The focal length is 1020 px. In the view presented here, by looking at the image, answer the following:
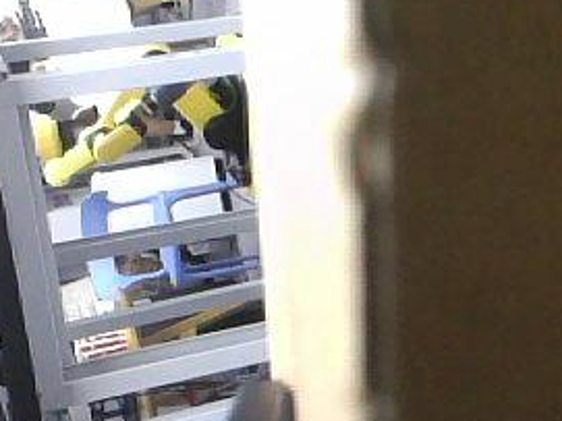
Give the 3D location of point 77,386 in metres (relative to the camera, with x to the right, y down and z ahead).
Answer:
(-0.330, 0.287, 1.688)

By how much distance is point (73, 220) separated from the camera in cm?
362.4

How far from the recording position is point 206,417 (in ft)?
5.99

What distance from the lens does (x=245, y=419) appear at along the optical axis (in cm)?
10.4

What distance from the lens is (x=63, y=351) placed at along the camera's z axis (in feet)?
5.51

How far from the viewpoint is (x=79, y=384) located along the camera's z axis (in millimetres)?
1689

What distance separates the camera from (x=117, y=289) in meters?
3.43

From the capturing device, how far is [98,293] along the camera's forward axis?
3.36m

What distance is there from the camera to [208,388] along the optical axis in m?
2.05

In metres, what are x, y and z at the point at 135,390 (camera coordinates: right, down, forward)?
(-0.241, 0.300, 1.718)

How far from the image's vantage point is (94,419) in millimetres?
1845

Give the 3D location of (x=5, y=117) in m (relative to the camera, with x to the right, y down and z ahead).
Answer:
(-0.414, -0.141, 1.550)
